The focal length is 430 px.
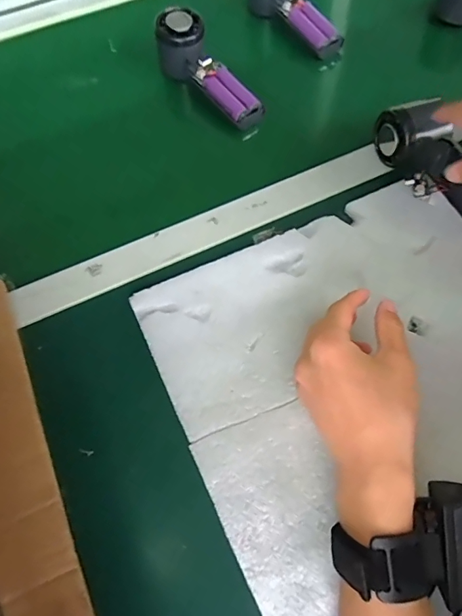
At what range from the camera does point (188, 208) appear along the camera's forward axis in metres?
0.65

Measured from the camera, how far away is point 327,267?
1.272ft

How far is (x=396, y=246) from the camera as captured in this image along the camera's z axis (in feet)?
1.28

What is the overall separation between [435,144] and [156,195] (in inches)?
14.97

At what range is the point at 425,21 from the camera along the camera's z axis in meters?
0.56

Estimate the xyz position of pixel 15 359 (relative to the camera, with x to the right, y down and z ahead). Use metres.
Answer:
(-0.182, 0.044, 0.359)

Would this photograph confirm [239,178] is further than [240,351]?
Yes

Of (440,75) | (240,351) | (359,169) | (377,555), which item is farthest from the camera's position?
(440,75)

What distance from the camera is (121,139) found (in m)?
0.60

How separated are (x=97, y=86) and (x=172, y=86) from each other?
0.10 metres

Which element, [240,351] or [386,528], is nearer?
[386,528]

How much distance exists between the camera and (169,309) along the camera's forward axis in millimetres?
368

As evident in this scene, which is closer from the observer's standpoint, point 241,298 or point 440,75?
point 241,298

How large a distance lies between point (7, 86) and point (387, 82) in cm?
50.9

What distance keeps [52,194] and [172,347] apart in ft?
1.25

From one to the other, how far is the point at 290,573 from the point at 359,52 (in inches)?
24.59

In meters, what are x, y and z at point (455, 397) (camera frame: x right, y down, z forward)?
(0.174, 0.070, 0.328)

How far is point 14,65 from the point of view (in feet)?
1.87

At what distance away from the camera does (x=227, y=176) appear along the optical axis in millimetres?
617

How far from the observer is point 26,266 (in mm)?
614

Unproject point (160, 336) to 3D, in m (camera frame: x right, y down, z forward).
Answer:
(-0.059, 0.025, 0.357)

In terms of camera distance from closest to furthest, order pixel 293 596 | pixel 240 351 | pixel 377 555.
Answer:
pixel 377 555 → pixel 293 596 → pixel 240 351

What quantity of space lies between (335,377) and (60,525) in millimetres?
218
